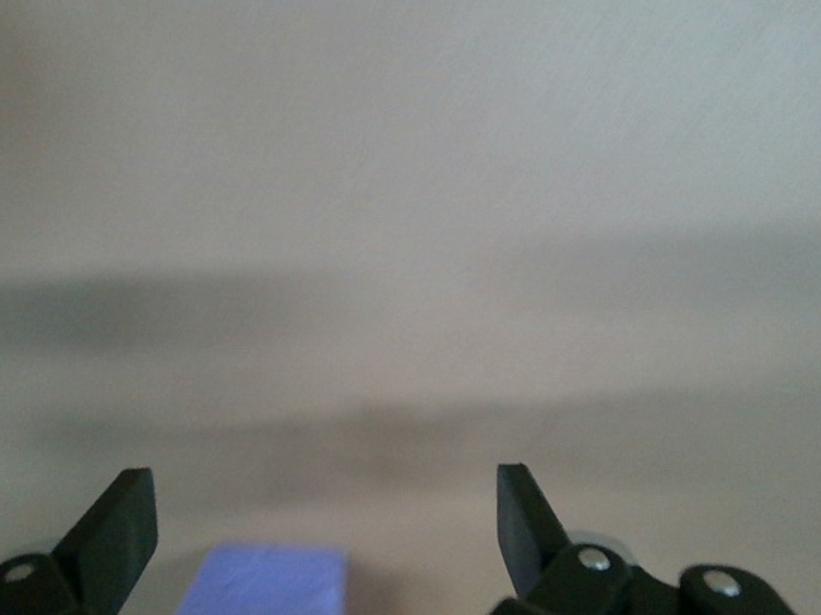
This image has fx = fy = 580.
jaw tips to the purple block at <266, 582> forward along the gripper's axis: 7cm
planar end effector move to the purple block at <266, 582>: left 3cm, then down 8cm
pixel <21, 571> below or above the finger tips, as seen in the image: below
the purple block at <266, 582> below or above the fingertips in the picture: below
